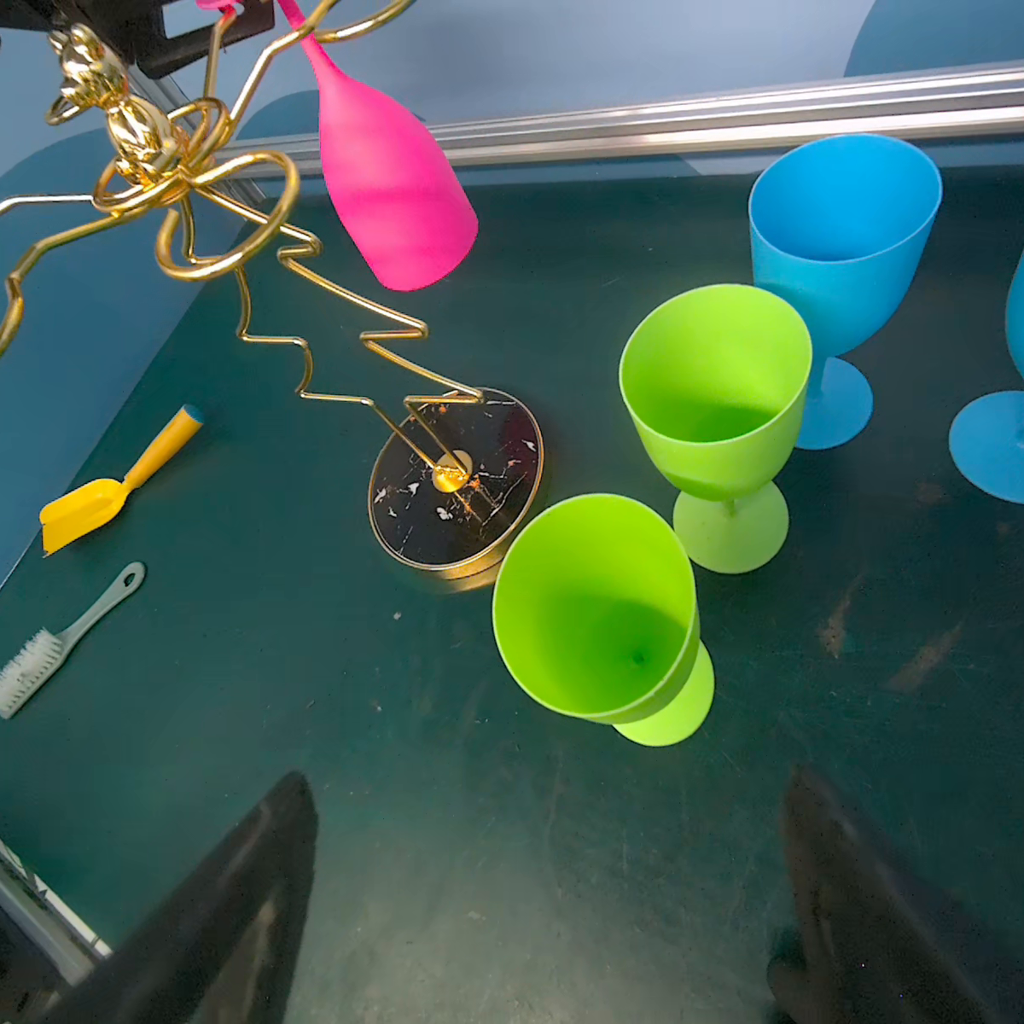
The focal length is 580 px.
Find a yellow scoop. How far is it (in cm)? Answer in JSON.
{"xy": [90, 506], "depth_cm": 60.8}
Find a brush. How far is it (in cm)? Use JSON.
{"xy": [44, 652], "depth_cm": 53.8}
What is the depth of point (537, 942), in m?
0.322
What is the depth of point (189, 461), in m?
0.618
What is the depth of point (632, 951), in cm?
30.6
